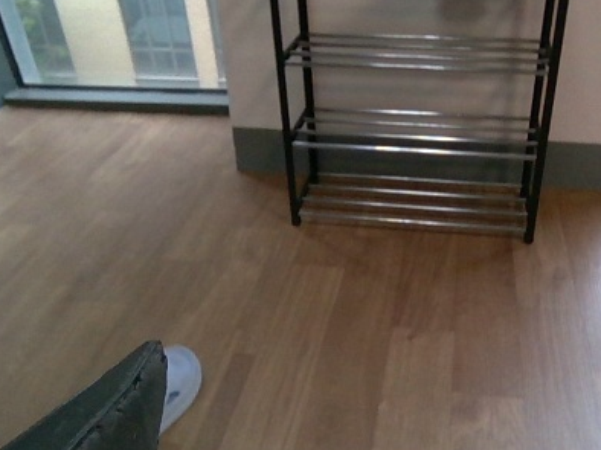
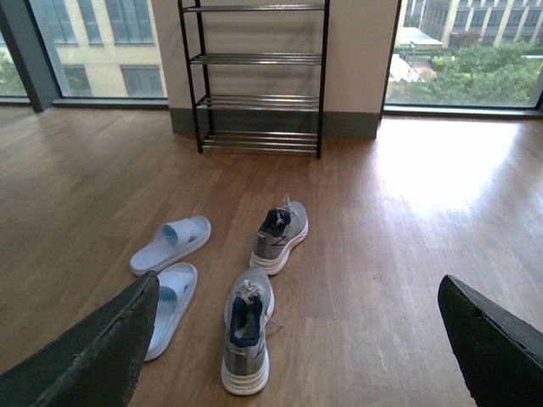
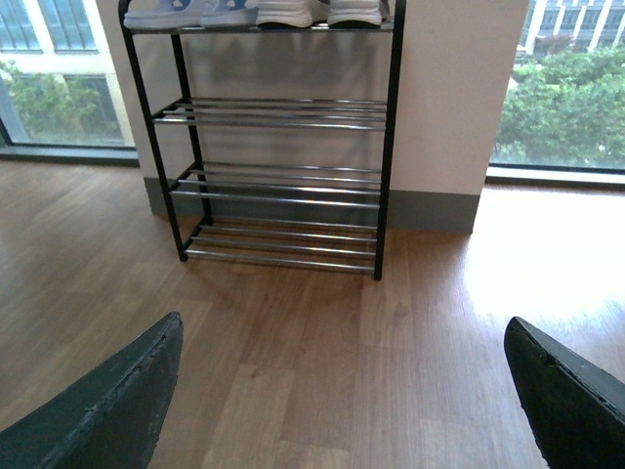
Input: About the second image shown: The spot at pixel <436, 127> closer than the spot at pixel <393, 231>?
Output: no
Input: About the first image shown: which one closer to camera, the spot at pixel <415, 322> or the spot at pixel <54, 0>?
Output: The closer one is the spot at pixel <415, 322>.
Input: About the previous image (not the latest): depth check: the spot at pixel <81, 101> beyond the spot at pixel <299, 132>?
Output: yes
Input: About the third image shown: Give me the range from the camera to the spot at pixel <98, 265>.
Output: 39.7 inches, roughly.
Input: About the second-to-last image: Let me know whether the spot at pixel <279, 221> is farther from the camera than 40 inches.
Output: no
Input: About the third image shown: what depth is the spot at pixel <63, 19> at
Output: Depth: 50.2 inches.
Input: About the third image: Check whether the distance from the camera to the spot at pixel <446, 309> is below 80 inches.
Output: yes
